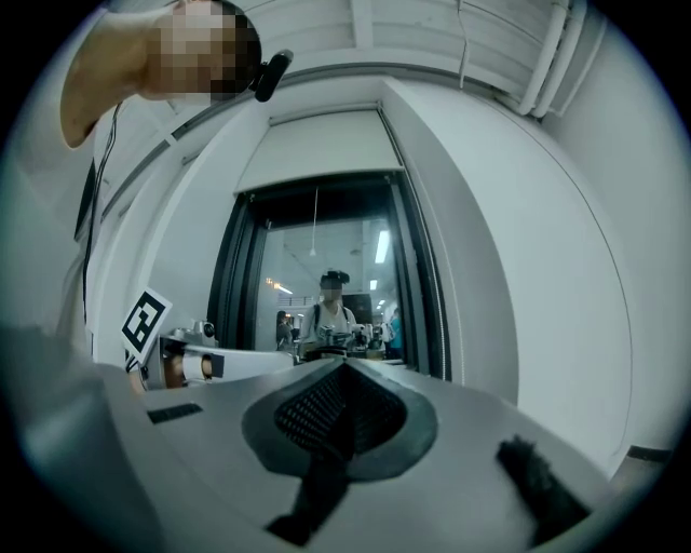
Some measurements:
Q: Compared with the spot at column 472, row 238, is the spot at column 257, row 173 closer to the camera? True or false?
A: false
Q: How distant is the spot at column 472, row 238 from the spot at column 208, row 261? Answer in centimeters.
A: 76.4 cm
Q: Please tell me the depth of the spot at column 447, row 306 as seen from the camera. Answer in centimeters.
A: 39.9 cm
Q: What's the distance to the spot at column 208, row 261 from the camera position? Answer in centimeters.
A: 47.3 cm
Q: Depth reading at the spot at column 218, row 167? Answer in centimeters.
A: 48.4 cm
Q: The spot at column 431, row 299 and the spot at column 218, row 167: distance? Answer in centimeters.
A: 90.9 cm
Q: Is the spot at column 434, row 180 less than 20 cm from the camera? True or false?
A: false
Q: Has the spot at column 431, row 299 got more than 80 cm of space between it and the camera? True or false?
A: false
